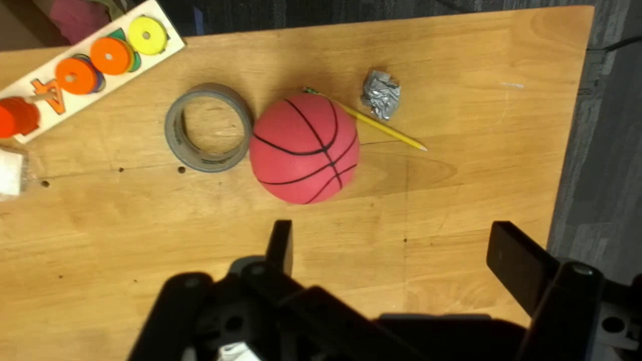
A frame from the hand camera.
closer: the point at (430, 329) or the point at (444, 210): point at (430, 329)
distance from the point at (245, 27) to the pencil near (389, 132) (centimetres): 91
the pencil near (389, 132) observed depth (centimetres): 46
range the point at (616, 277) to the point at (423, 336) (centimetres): 233
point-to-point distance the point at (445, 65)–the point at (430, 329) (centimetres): 41
